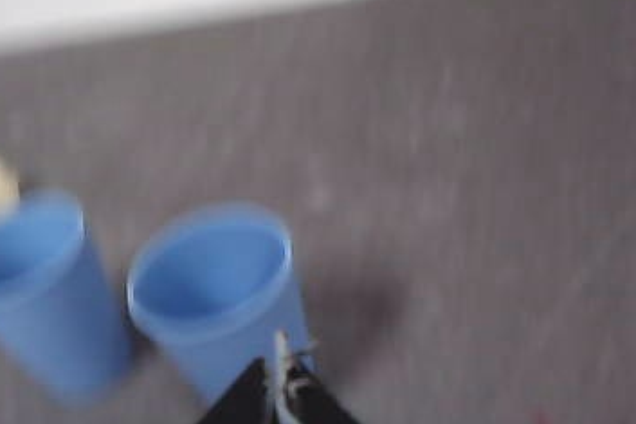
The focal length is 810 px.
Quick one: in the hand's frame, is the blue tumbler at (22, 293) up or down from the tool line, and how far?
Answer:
Down by 11.1 centimeters.
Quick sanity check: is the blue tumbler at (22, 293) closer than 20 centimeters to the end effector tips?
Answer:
Nope.
